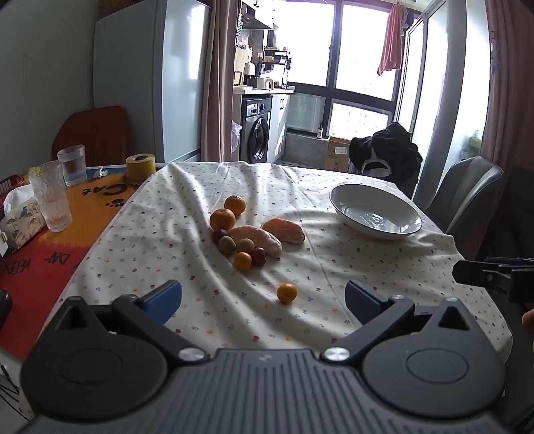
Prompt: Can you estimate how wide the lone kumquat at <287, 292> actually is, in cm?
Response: 2.6 centimetres, roughly.

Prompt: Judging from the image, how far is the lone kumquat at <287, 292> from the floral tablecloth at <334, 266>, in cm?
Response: Estimated: 10.8 centimetres.

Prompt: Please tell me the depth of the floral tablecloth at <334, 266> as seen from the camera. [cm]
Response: That's 36.7 centimetres.

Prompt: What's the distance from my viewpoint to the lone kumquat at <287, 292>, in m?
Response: Maybe 0.295 metres.

